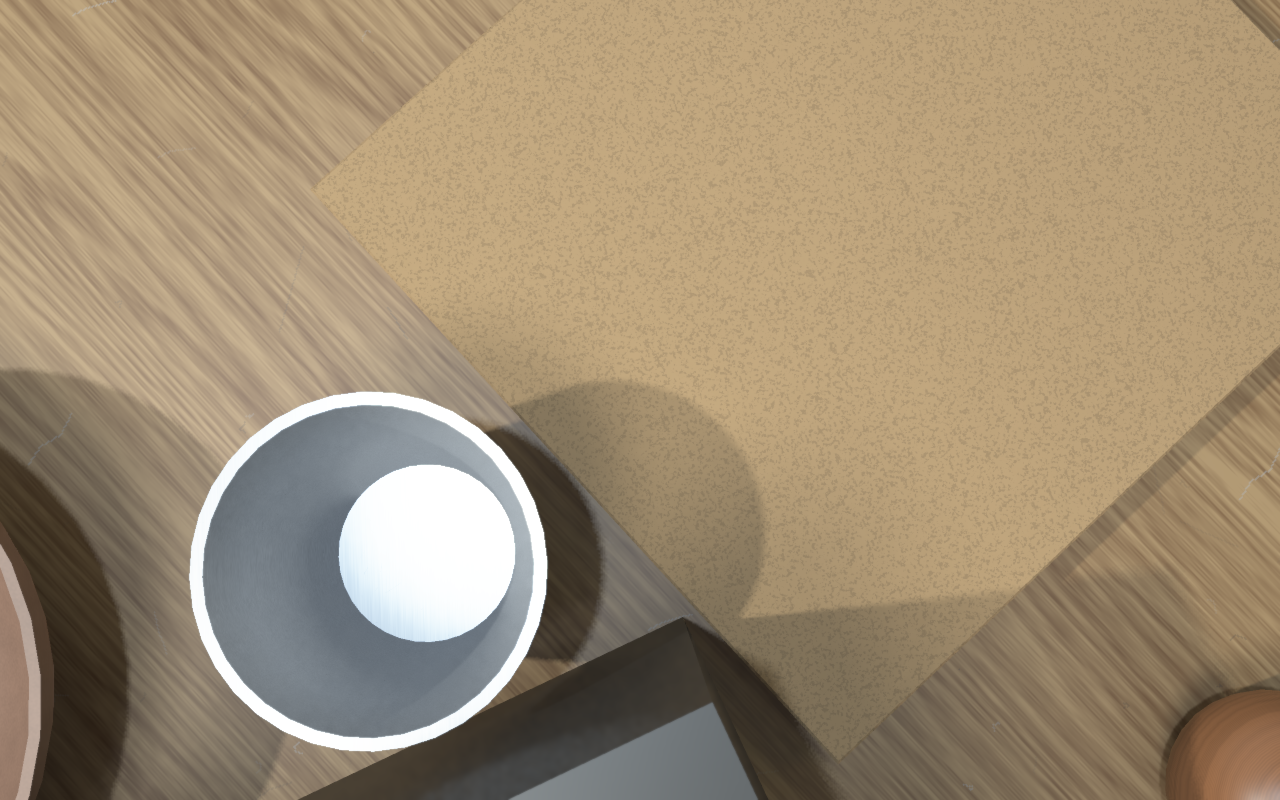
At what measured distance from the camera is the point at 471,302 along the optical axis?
402 millimetres

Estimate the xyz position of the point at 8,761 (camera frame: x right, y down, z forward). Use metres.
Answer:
(-0.181, 0.104, 0.397)

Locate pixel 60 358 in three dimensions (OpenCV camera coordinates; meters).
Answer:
(-0.178, -0.013, 0.424)

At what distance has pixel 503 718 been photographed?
0.38 meters

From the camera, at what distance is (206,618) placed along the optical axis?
0.33 metres

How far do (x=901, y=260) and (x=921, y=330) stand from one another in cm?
2.1

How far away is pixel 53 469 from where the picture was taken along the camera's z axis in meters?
0.42

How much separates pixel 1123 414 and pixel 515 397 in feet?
0.58

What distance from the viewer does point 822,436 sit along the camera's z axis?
1.311 feet

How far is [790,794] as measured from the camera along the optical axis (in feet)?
1.36

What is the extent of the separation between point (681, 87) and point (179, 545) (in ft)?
0.67

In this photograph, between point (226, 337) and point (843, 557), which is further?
point (226, 337)

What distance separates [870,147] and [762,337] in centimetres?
6.5

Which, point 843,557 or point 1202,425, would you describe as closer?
point 843,557

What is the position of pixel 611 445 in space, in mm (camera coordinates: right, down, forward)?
(-8, 13, 399)

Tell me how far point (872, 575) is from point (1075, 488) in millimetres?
64

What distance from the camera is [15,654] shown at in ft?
1.32

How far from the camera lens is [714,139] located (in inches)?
15.96

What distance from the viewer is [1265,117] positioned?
40.6 cm

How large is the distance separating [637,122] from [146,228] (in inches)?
6.13
